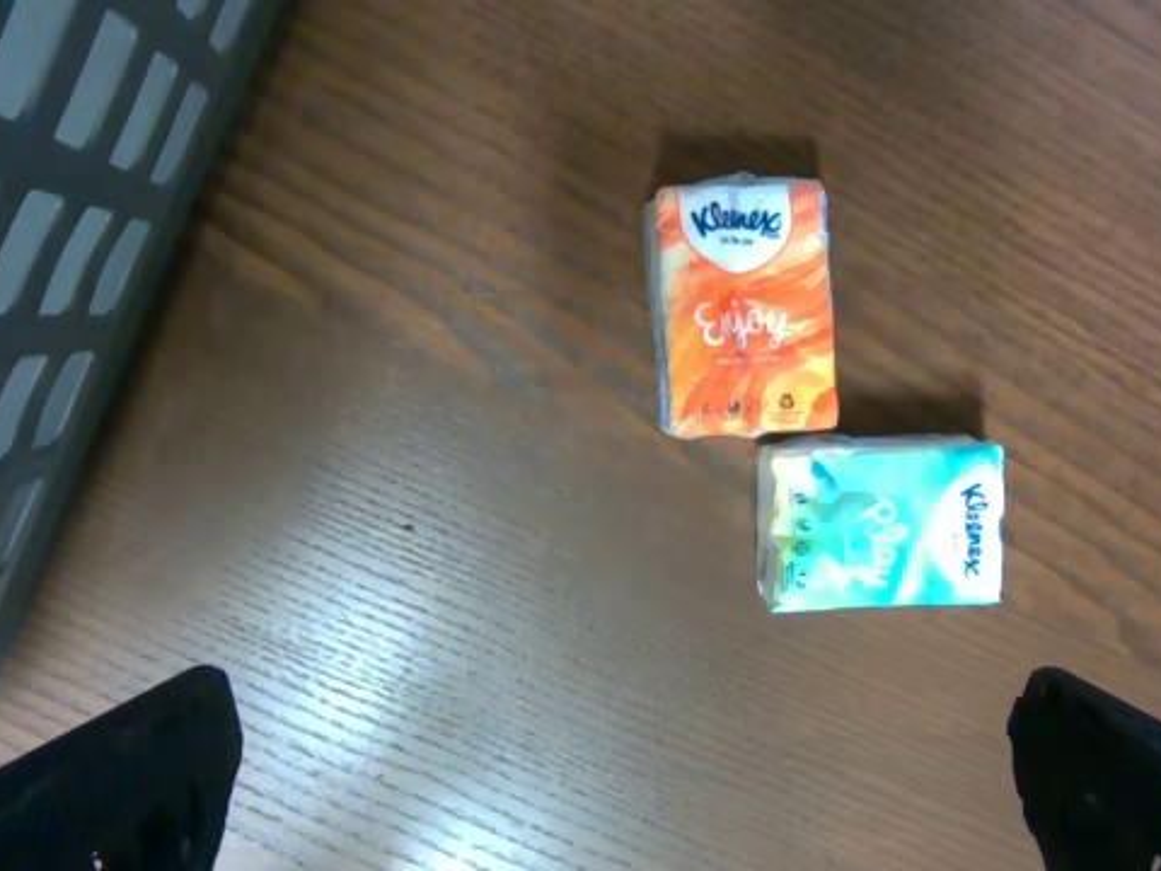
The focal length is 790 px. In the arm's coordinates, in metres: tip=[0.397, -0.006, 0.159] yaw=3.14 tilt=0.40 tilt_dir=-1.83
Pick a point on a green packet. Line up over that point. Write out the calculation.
Green packet: at (879, 506)
Going straight down, the gripper lands at: (561, 505)
Gap right in the picture: about 0.094 m
Gap up in the picture: about 0.004 m
Picture right, in the arm's axes = (cos(yaw), sin(yaw)) = (cos(3.14), sin(3.14)) = (-1.000, 0.002)
Picture up, in the arm's axes = (-sin(yaw), cos(yaw)) = (-0.002, -1.000)
Move = gap right * picture right + gap up * picture up = 0.094 * (-1.000, 0.002) + 0.004 * (-0.002, -1.000) = (-0.094, -0.004) m
Goal = tip + move = (0.397, -0.006) + (-0.094, -0.004) = (0.303, -0.010) m
Length of the move = sqrt((-0.094)^2 + (-0.004)^2) = 0.094 m
Lined up to begin with (within 0.02 m)? 0.094 >= 0.02, so no
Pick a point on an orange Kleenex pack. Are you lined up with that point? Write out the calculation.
Orange Kleenex pack: at (738, 226)
Going straight down, the gripper lands at: (561, 505)
Gap right in the picture: about 0.050 m
Gap up in the picture: about 0.087 m
Picture right, in the arm's axes = (cos(yaw), sin(yaw)) = (cos(3.14), sin(3.14)) = (-1.000, 0.002)
Picture up, in the arm's axes = (-sin(yaw), cos(yaw)) = (-0.002, -1.000)
Move = gap right * picture right + gap up * picture up = 0.050 * (-1.000, 0.002) + 0.087 * (-0.002, -1.000) = (-0.050, -0.087) m
Goal = tip + move = (0.397, -0.006) + (-0.050, -0.087) = (0.347, -0.093) m
Length of the move = sqrt((-0.050)^2 + (-0.087)^2) = 0.100 m
Lined up (within 0.02 m)? 0.100 >= 0.02, so no
